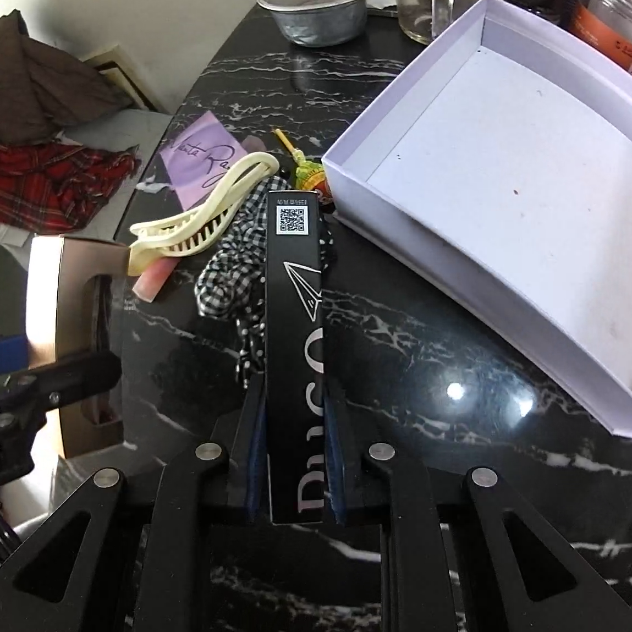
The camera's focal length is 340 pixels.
[request] What's the long black box at (294, 314)'s width (cm)?
[reply] 1.8 centimeters
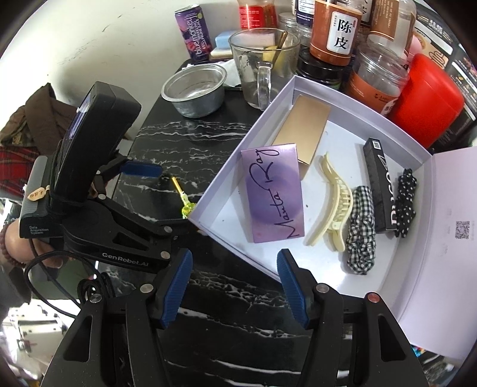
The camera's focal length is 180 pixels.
[request] What's the purple packet at (272, 174)'s width (cm)?
[reply] 4.9 centimeters
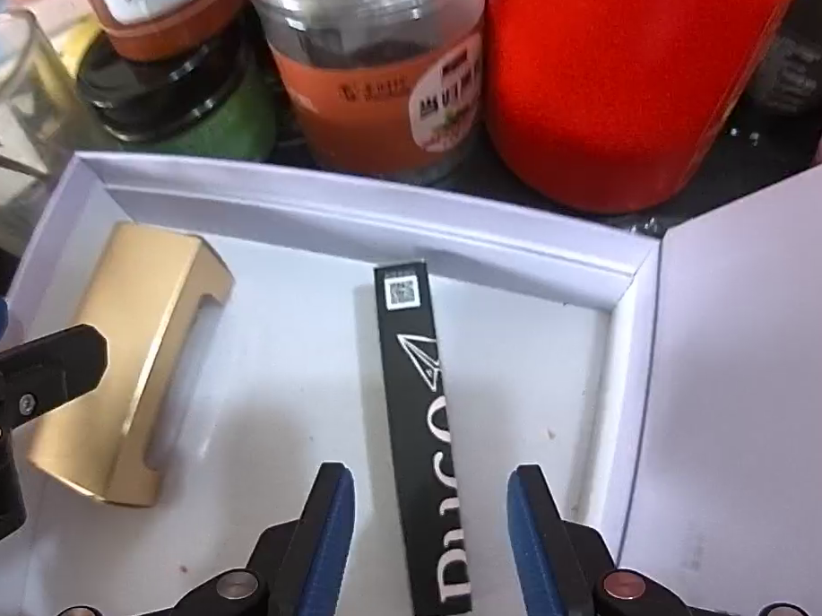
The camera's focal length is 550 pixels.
[request] What's the slim black box at (419, 427)'s width (cm)?
[reply] 1.9 centimeters
